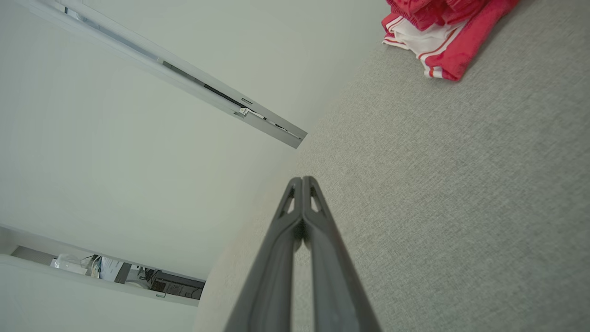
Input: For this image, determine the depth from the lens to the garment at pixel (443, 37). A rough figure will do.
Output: 22 cm, roughly.
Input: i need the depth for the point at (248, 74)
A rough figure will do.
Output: Somewhere near 68 cm.
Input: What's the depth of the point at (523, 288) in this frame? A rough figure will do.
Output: The depth is 12 cm.
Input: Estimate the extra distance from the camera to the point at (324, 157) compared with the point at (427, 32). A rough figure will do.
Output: It's 11 cm deeper.
